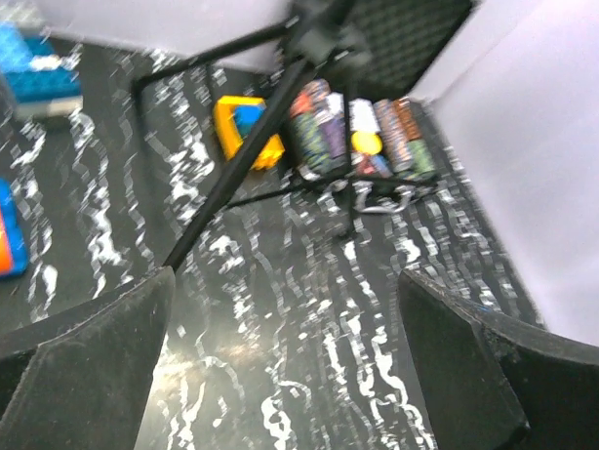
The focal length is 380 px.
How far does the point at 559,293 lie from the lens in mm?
699

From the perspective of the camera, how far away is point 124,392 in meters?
0.103

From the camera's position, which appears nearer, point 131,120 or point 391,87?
point 131,120

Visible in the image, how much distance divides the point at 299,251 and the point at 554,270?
510 millimetres

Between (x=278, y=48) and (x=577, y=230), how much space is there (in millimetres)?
600

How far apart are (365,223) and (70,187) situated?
40.2 centimetres

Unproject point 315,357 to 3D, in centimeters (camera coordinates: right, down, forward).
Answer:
(1.9, 15.6, 44.7)

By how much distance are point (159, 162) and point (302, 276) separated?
23.1cm

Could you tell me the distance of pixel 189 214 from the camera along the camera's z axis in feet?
1.504

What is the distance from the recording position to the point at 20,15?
430 millimetres

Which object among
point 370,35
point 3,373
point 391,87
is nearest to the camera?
point 3,373

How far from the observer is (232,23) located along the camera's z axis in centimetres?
56.8

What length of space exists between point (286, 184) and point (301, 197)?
29mm

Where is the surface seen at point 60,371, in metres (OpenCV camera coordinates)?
(-0.048, 0.029, 0.074)

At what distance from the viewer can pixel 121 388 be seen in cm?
10.2

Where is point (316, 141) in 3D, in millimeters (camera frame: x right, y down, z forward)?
(25, -123, 564)

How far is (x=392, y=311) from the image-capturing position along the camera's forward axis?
53.9 cm

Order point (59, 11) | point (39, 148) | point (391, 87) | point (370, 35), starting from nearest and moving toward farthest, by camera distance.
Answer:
point (39, 148) → point (59, 11) → point (370, 35) → point (391, 87)

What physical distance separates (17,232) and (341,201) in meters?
0.416

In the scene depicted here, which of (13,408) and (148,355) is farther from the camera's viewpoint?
(148,355)

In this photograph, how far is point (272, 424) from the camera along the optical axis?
38.8 cm

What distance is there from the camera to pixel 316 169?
0.550 m
